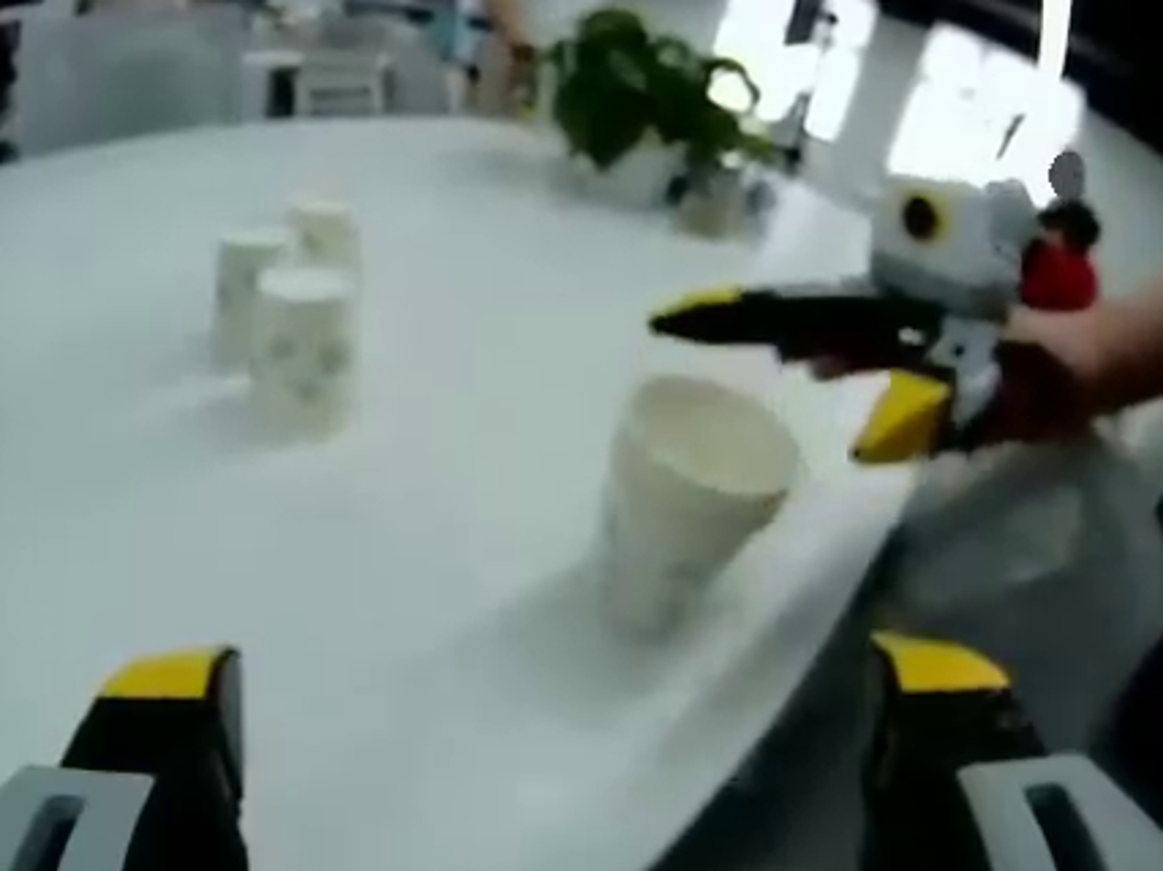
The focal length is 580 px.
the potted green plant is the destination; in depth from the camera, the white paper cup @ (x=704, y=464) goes farther
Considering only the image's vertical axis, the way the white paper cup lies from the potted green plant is down.
